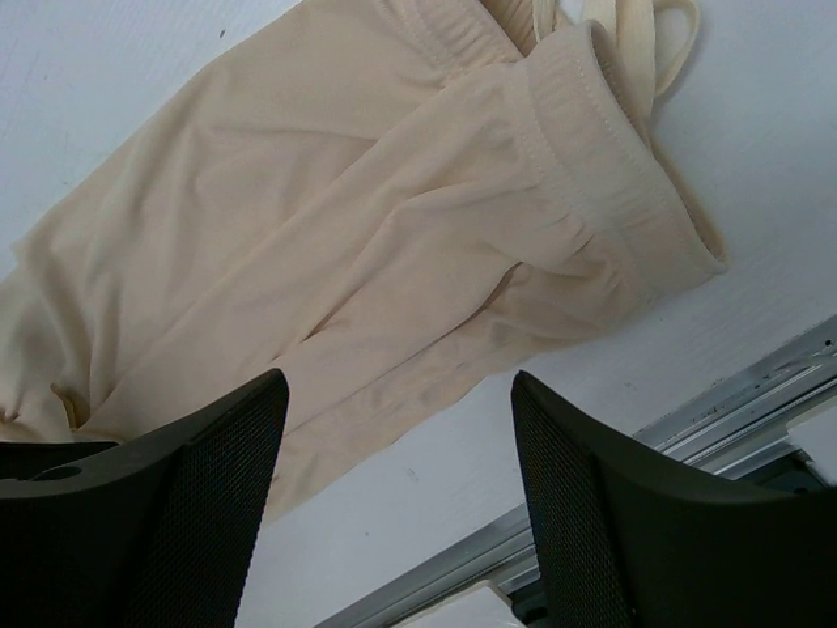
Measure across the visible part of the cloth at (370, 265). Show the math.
True size ~ 21.8 cm
Opposite edges: (246, 40), (448, 404)
Apparent size = sqrt((448 - 246)**2 + (404 - 40)**2) = 416 px
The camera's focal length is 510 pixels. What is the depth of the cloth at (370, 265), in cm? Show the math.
Depth = focal length * true size / apparent size = 510 * 21.8 / 416 = 26.7 cm
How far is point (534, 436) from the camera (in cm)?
12.0
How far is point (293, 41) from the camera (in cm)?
24.3
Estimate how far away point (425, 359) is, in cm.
28.9
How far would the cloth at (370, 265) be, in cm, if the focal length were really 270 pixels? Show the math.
Depth = focal length * true size / apparent size = 270 * 21.8 / 416 = 14.1 cm
